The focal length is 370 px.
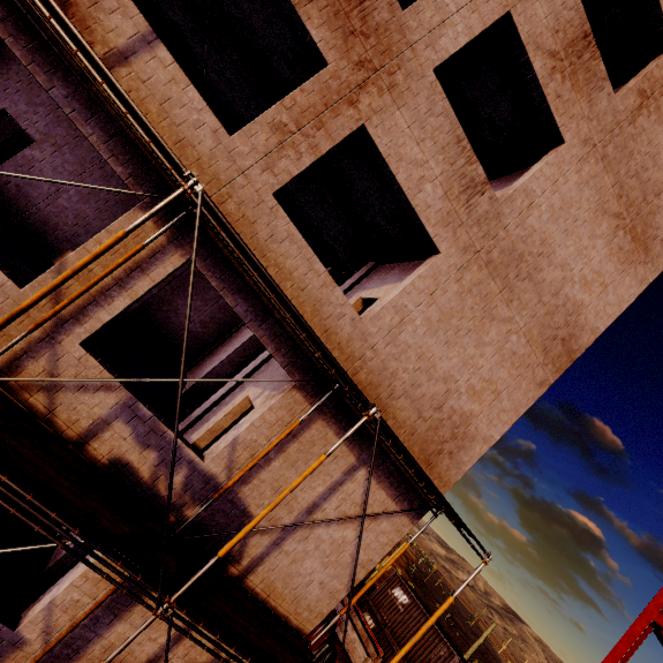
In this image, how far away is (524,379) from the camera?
9.02 meters

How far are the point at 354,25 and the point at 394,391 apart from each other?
6773 mm

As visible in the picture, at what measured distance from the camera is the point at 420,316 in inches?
307

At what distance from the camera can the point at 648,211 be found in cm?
980

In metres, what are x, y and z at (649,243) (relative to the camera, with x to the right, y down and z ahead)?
(8.20, -2.24, 9.96)

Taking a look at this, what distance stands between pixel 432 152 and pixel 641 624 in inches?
656

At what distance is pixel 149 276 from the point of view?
5.92 metres

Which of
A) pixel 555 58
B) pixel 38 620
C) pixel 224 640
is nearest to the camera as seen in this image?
pixel 224 640

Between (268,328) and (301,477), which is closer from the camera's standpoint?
(301,477)

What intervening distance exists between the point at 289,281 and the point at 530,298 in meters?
5.75

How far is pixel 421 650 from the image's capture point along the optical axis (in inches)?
788

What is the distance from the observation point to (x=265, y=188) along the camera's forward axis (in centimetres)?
642

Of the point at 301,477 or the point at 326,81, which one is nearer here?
the point at 301,477

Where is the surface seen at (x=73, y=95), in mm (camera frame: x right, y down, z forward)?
(-3760, -3421, 5323)

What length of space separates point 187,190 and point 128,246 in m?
2.05

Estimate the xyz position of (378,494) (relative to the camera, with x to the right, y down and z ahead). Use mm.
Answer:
(1014, 3550, 7954)

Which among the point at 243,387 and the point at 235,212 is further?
the point at 243,387

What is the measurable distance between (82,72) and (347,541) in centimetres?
940

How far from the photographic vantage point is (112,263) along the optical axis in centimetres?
572

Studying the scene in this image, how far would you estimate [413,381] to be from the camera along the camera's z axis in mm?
7930

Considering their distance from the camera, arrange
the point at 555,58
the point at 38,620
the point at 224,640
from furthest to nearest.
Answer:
the point at 555,58 > the point at 38,620 > the point at 224,640

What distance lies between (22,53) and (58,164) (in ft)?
27.1

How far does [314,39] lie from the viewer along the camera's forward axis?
21.1ft
